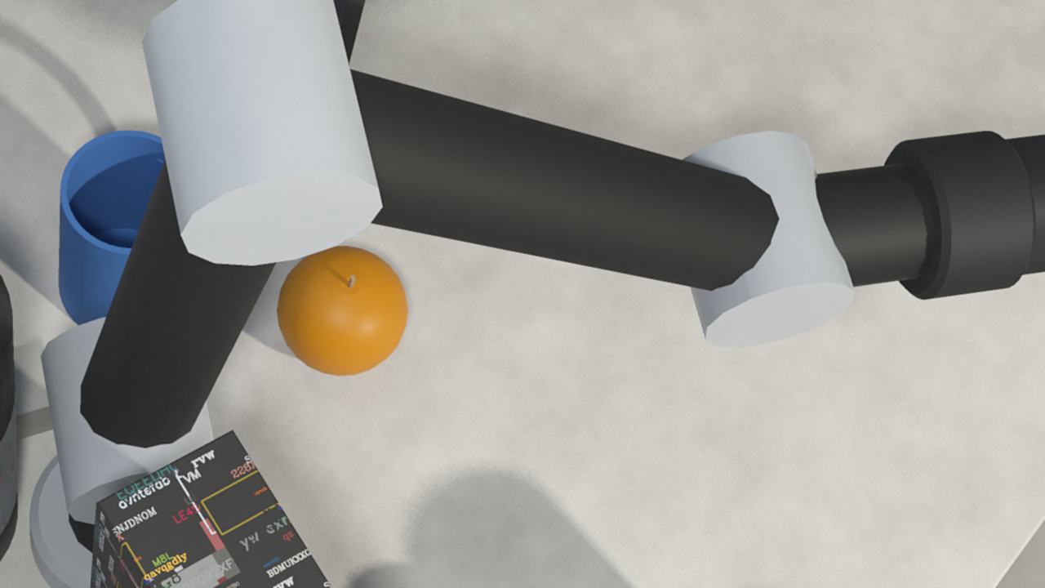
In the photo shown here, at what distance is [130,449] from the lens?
2.894 ft

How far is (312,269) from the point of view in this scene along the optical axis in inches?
42.45

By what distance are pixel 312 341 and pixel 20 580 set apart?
0.180 meters

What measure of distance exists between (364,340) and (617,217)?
0.293 meters

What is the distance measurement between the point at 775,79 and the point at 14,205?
17.01 inches

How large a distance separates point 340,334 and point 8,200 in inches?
7.66

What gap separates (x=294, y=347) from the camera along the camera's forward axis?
108.4 cm

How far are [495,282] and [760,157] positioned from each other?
286 mm

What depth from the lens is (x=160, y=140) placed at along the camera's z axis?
3.392 feet

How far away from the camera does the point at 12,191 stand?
3.684ft

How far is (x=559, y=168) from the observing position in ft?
2.558

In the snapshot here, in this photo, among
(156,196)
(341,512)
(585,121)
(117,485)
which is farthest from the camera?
(585,121)

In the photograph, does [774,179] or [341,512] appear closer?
[774,179]

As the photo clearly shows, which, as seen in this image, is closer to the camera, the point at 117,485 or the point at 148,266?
the point at 148,266

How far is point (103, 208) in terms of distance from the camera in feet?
3.594

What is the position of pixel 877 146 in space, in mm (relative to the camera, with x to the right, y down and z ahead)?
(202, -84, 1240)

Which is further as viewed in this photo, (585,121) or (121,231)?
(585,121)

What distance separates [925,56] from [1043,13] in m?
0.087

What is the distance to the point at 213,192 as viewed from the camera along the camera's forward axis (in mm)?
664

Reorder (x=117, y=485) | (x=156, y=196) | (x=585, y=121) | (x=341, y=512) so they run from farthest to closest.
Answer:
(x=585, y=121) > (x=341, y=512) > (x=117, y=485) > (x=156, y=196)

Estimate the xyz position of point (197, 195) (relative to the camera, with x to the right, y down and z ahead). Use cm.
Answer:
(-10.0, -3.0, 66.9)

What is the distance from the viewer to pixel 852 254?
0.906 metres

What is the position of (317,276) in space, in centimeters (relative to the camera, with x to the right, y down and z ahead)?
(-10.1, -0.9, 107.5)
